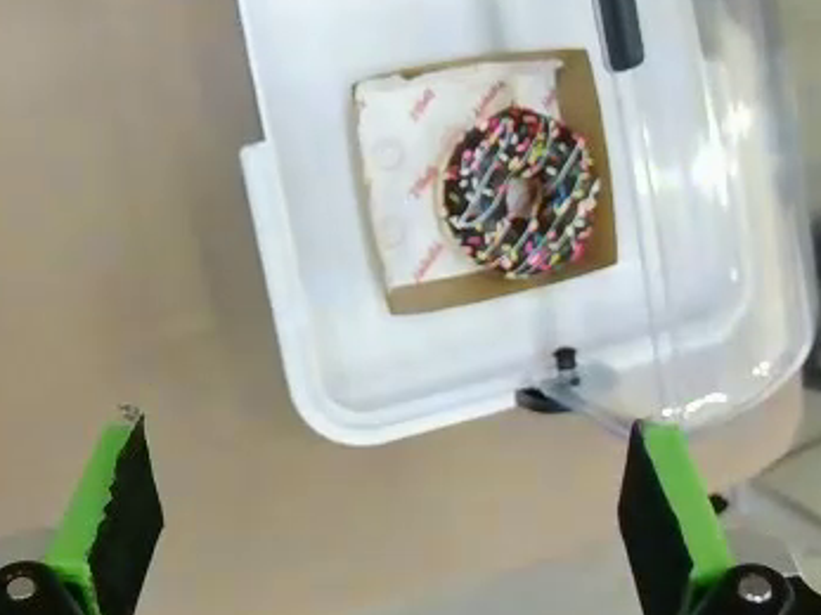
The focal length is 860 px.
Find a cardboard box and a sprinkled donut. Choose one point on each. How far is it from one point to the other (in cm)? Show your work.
Cardboard box: pixel (576, 81), depth ~ 48.0 cm
Sprinkled donut: pixel (519, 176), depth ~ 47.4 cm
Offset across the image ~ 6.6 cm
Depth offset = 48.0 - 47.4 = 0.6 cm
Distance = sqrt(offset across the image**2 + depth offset**2) = sqrt(6.6**2 + 0.6**2) = 6.6 cm
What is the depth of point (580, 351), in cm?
50.6
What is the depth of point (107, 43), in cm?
46.2
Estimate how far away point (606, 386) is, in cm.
50.3
